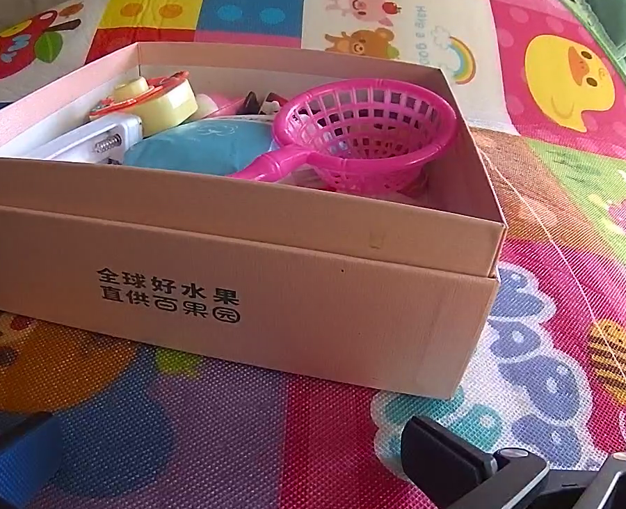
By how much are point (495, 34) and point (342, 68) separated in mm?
274

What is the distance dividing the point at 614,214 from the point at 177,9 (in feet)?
1.40

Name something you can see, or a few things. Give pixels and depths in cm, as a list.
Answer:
- bright cartoon play mat [607,214]: 33.7 cm
- cardboard box [224,269]: 15.3 cm
- pink plastic basket [371,132]: 25.0 cm
- yellow toy [155,102]: 23.8 cm

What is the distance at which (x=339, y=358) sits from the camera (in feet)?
0.54

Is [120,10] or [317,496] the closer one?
[317,496]

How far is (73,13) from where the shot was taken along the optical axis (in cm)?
45.5

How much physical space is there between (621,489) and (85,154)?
22.4 cm

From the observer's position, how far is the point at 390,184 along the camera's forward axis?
0.21 metres

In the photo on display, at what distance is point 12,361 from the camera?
16.1 cm

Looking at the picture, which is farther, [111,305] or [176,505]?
[111,305]

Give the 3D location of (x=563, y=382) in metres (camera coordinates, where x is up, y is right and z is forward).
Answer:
(-0.047, 0.099, 0.181)

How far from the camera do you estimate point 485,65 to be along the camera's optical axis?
47.1cm

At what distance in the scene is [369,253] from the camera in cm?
14.6

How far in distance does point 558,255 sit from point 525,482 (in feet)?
0.68

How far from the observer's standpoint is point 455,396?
172 millimetres

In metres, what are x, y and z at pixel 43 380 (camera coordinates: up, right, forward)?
(-0.042, -0.091, 0.156)

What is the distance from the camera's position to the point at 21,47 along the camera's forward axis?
0.43 m

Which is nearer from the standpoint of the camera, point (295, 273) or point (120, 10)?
point (295, 273)
